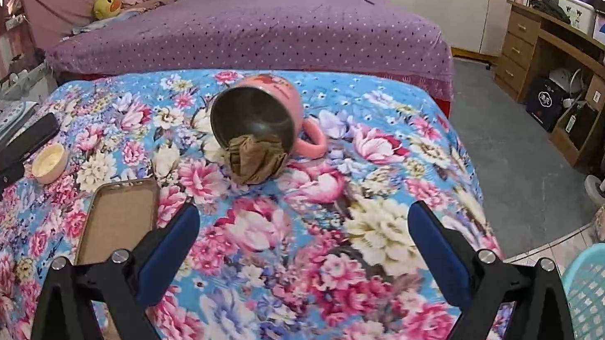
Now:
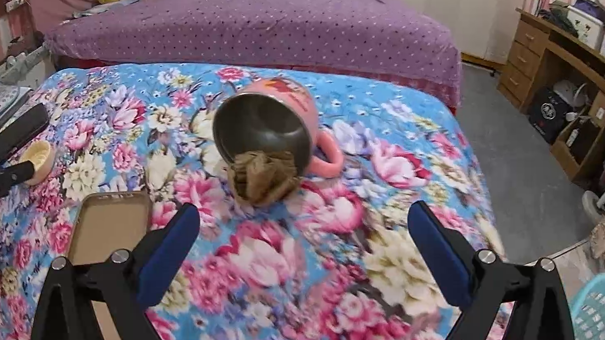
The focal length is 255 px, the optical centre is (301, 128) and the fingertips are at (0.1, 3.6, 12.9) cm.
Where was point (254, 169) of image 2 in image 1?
[245, 148]
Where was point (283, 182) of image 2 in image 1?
[271, 159]
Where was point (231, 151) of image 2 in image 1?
[226, 138]
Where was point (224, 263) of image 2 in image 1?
[222, 232]
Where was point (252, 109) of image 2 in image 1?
[244, 102]
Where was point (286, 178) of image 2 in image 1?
[274, 155]
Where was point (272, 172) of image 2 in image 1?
[262, 152]
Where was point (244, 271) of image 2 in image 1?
[239, 238]
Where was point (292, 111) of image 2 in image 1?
[277, 100]
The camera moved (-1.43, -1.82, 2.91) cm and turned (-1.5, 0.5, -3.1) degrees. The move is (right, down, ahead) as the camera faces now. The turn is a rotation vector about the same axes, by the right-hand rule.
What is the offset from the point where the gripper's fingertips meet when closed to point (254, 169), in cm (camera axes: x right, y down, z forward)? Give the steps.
Same point in image 1: (245, 148)
Lens distortion: small
Corrected for the turn = (245, 148) rotated by (1.5, -0.5, 3.1) degrees = (242, 138)
Parallax in y = 138 - 169 = -31 px
Pixels from centre = 138 - 128 = 10 px
Depth = (focal length × move down - pixels from centre × move ahead) / parallax = (255 × (-1.82) - 10 × 2.91) / (-31) = (-464.1 - 29.1) / (-31) = -493.2 / (-31) = 15.9 cm
Right of the camera = (x - centre x) × depth / focal length = (254 - 301) × 15.9 / 255 = -2.9 cm
Down from the camera = (y - centre y) × depth / focal length = (169 - 128) × 15.9 / 255 = 2.6 cm
Offset = (right, down, depth) - fingertips = (-2.9, 2.6, 15.9) - (0.1, 3.6, 12.9) = (-3.0, -1.0, 3.0) cm
Between the fingers? no
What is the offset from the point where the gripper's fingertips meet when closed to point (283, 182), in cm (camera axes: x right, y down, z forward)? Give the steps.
Same point in image 1: (271, 159)
Lens distortion: small
Corrected for the turn = (271, 159) rotated by (1.5, -0.5, 3.1) degrees = (267, 151)
Parallax in y = 151 - 182 = -31 px
Pixels from centre = 151 - 128 = 23 px
Depth = (focal length × move down - pixels from centre × move ahead) / parallax = (255 × (-1.82) - 23 × 2.91) / (-31) = (-464.1 - 66.93) / (-31) = -531.03 / (-31) = 17.1 cm
Right of the camera = (x - centre x) × depth / focal length = (283 - 301) × 17.1 / 255 = -1.2 cm
Down from the camera = (y - centre y) × depth / focal length = (182 - 128) × 17.1 / 255 = 3.6 cm
Offset = (right, down, depth) - fingertips = (-1.2, 3.6, 17.1) - (0.1, 3.6, 12.9) = (-1.3, 0.0, 4.2) cm
Between the fingers? no
